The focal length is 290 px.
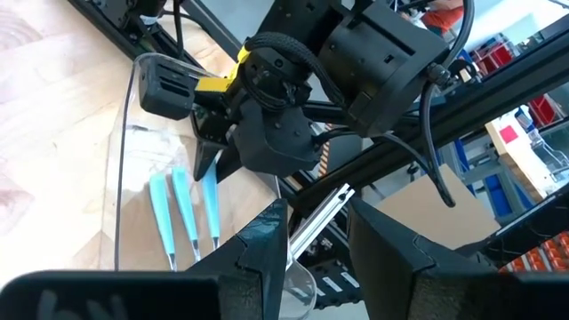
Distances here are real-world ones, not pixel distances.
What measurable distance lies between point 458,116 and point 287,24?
0.714ft

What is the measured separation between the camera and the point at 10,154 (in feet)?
0.823

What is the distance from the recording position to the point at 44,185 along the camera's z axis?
0.257m

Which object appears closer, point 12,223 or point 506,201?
point 12,223

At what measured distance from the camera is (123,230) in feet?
0.928

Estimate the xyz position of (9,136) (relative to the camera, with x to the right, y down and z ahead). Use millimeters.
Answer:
(-249, -24, 256)

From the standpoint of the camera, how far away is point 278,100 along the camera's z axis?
21.9cm

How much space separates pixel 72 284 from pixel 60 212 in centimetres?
28.3

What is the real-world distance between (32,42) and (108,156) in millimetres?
149

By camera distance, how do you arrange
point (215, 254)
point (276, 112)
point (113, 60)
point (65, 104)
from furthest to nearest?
point (113, 60), point (65, 104), point (276, 112), point (215, 254)

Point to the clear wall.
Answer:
[298,284]

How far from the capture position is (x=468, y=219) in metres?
1.836

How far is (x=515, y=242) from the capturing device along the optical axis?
42.6 cm

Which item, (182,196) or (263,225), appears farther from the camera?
(182,196)

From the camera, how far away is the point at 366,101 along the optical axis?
0.188 metres

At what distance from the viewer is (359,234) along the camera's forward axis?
3.43 inches

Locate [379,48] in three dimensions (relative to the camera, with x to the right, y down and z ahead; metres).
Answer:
(0.059, -0.073, 0.184)

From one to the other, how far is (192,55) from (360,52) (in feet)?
1.190
